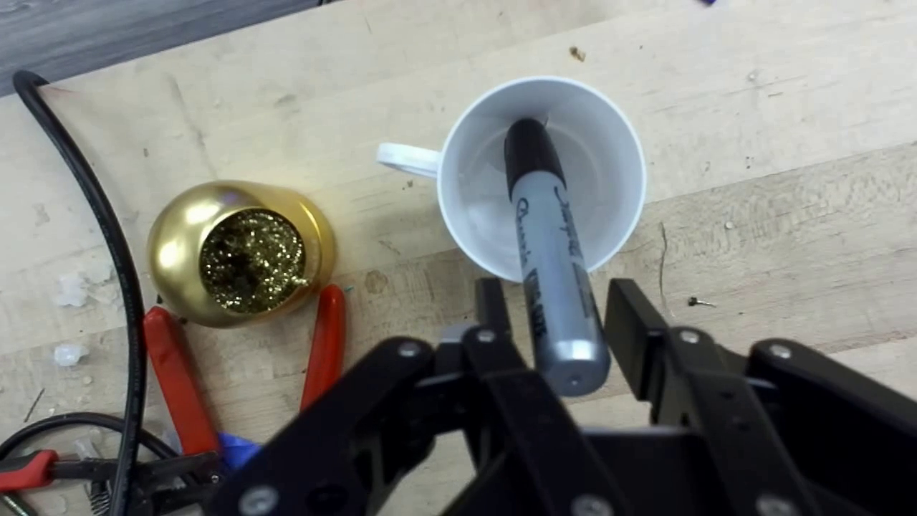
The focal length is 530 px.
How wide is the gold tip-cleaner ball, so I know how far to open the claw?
0.08 m
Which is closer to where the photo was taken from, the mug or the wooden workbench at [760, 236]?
The mug
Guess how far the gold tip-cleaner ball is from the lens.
0.22 m
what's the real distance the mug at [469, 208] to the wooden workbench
0.15 m
